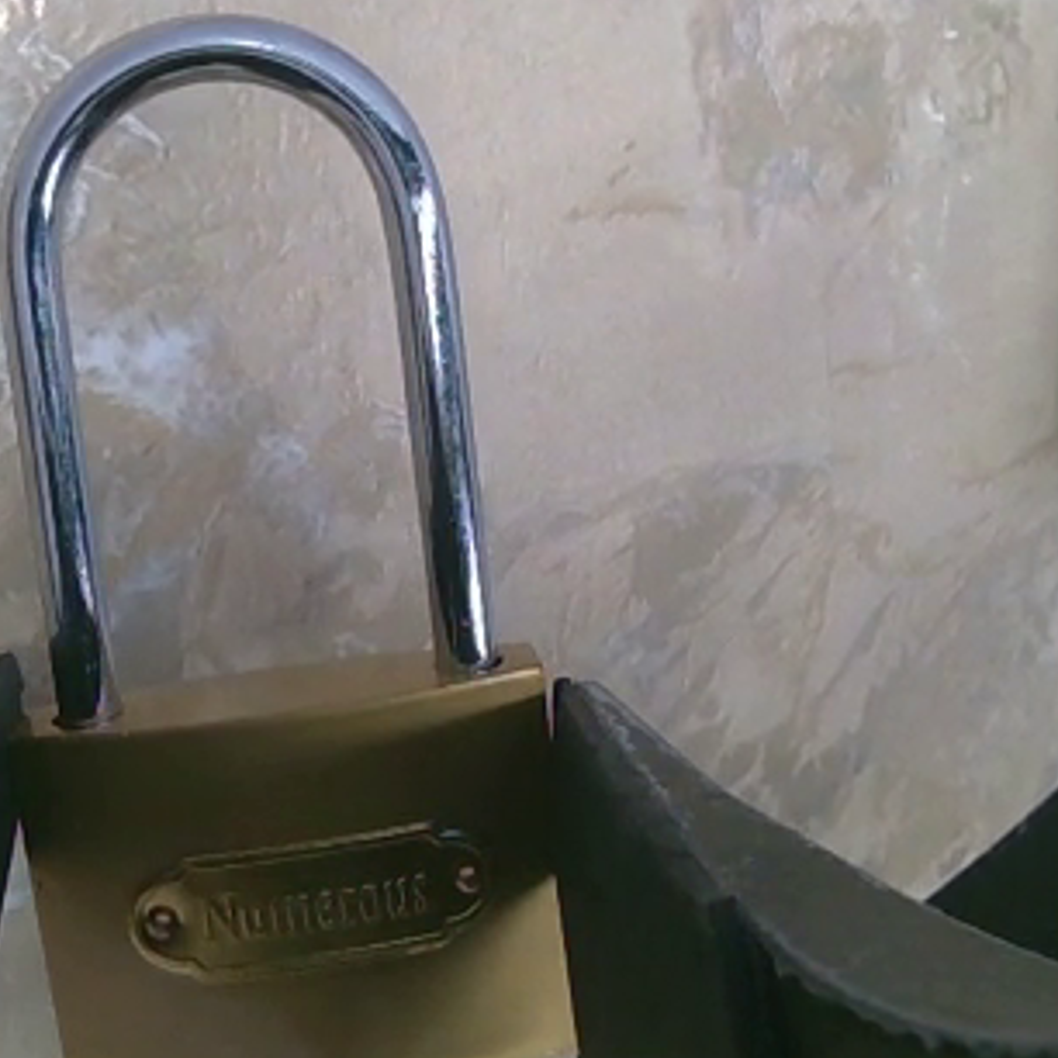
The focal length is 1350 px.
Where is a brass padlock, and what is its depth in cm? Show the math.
Position in the image: (292, 862)
Edges: (46, 587), (479, 539)
Span in the image = √((479 − 46)² + (587 − 539)²) = 436 px
True span ≈ 4.5 cm
Depth = focal length × true span / span in the image = 1350 × 4.5 / 436 = 13.9 cm
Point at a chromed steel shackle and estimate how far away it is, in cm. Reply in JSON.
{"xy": [191, 50], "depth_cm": 13.9}
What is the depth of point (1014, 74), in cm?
35.6
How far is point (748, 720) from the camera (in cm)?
30.9
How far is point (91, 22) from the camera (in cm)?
19.1
